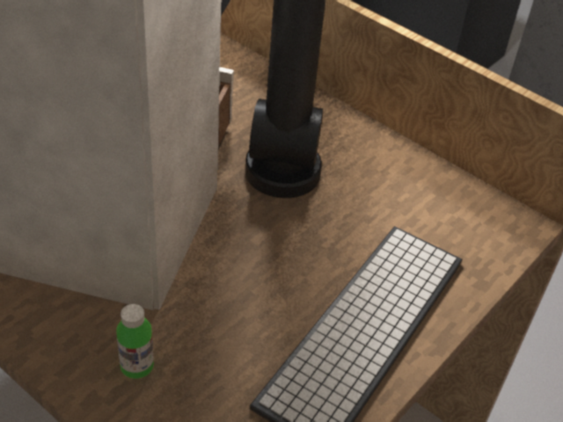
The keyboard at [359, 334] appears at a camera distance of 1.24 metres.
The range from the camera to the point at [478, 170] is 1.52 metres.
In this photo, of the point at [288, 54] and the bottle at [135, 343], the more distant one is the point at [288, 54].
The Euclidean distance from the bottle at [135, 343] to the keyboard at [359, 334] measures 0.33 metres.
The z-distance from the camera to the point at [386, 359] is 1.20 metres.
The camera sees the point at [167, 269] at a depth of 1.25 metres.
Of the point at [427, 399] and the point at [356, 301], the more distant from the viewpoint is the point at [427, 399].
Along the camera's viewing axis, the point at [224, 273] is 1.32 metres out.
